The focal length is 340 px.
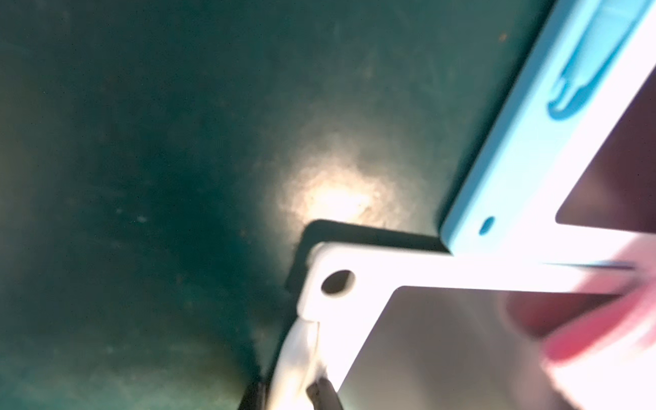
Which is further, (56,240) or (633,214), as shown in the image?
(633,214)

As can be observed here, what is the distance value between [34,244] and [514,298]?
12.0 cm

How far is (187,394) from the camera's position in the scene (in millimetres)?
94

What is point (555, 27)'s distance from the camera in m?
0.06

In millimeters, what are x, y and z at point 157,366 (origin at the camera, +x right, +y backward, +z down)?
(-43, -85, 37)

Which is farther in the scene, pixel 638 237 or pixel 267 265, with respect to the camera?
pixel 638 237

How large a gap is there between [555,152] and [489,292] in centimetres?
4.1

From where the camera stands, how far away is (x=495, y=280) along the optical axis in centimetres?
10.0

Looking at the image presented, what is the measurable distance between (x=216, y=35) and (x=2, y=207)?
0.148ft

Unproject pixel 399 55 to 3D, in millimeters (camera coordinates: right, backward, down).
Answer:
(12, -57, -24)

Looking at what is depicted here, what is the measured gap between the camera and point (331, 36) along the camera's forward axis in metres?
0.05

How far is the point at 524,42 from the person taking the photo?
2.53 inches

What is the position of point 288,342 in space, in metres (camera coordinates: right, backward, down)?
(-0.011, -0.090, 0.033)

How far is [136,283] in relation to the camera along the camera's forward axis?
0.07 metres

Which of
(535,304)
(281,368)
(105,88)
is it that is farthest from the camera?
(535,304)

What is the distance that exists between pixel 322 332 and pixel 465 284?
4.0cm

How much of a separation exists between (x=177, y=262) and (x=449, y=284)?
6.8cm

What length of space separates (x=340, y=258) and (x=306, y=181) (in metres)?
0.02

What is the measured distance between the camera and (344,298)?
0.09 m

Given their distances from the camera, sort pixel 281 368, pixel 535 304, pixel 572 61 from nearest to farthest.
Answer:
pixel 572 61, pixel 281 368, pixel 535 304

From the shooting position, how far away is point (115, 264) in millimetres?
64

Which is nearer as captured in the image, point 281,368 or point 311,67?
point 311,67

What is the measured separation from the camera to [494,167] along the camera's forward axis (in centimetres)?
7.6
